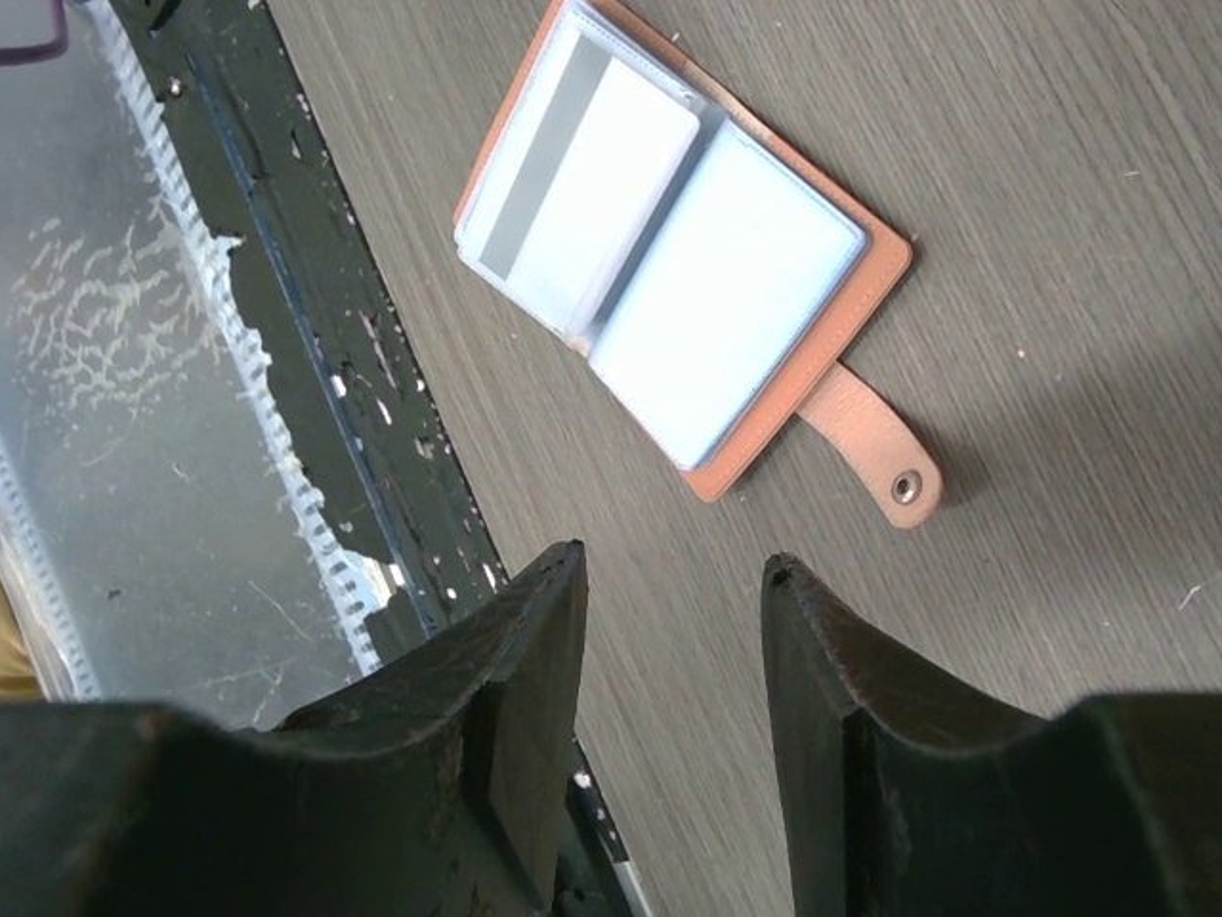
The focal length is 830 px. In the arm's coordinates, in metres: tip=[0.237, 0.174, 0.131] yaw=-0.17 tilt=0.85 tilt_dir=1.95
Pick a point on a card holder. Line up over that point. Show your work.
Card holder: pixel (812, 390)
Where the gripper would land: (872, 469)
Error right in the image ~ -0.022 m
Error up in the image ~ 0.022 m
Image right, in the arm's axes = (cos(yaw), sin(yaw)) = (cos(-0.17), sin(-0.17)) = (0.986, -0.169)
Image up, in the arm's axes = (-sin(yaw), cos(yaw)) = (0.169, 0.986)
Move = error right * image right + error up * image up = -0.022 * (0.986, -0.169) + 0.022 * (0.169, 0.986) = (-0.018, 0.025) m
Goal = tip + move = (0.237, 0.174) + (-0.018, 0.025) = (0.219, 0.199) m
Distance to move = sqrt((-0.018)**2 + 0.025**2) = 0.031 m
Lined up to begin with (within 0.02 m)? 0.031 >= 0.02, so no
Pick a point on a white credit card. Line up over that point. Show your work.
White credit card: pixel (755, 247)
Where the gripper would land: (872, 469)
Error right in the image ~ -0.038 m
Error up in the image ~ 0.066 m
Image right, in the arm's axes = (cos(yaw), sin(yaw)) = (cos(-0.17), sin(-0.17)) = (0.986, -0.169)
Image up, in the arm's axes = (-sin(yaw), cos(yaw)) = (0.169, 0.986)
Move = error right * image right + error up * image up = -0.038 * (0.986, -0.169) + 0.066 * (0.169, 0.986) = (-0.026, 0.071) m
Goal = tip + move = (0.237, 0.174) + (-0.026, 0.071) = (0.211, 0.245) m
Distance to move = sqrt((-0.026)**2 + 0.071**2) = 0.076 m
Lined up to begin with (within 0.02 m)? 0.076 >= 0.02, so no
